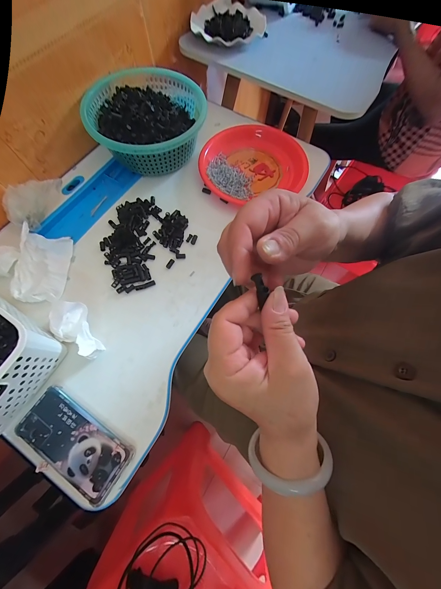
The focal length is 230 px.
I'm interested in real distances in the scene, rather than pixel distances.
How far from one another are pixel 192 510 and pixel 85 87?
0.933 meters

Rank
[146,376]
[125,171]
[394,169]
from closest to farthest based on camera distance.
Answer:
1. [146,376]
2. [125,171]
3. [394,169]

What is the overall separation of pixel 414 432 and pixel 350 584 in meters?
0.132

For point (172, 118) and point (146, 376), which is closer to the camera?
point (146, 376)

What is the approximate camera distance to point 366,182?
75.0cm

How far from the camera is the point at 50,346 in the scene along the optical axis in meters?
0.334

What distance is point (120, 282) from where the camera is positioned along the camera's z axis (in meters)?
0.423

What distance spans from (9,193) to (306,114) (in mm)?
768

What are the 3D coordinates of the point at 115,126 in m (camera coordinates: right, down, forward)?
(-0.215, -0.345, 0.470)

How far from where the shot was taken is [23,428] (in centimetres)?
33.6

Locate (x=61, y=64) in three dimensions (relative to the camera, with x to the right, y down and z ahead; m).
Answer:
(-0.304, -0.439, 0.438)

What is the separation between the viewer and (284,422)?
5.95 inches

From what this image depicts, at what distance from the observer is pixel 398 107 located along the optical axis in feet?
2.583

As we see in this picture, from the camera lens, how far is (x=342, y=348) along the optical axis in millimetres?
246

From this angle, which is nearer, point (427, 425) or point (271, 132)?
point (427, 425)

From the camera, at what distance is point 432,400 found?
0.549 ft

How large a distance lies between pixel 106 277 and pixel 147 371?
7.46 inches

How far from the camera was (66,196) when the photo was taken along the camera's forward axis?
19.99 inches

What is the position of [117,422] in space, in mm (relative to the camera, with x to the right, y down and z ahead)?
(-152, 189, 340)

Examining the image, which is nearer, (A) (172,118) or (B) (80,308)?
(B) (80,308)

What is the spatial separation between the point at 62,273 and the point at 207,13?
35.19 inches

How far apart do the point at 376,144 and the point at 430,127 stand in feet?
0.459

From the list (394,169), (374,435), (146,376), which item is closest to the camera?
(374,435)
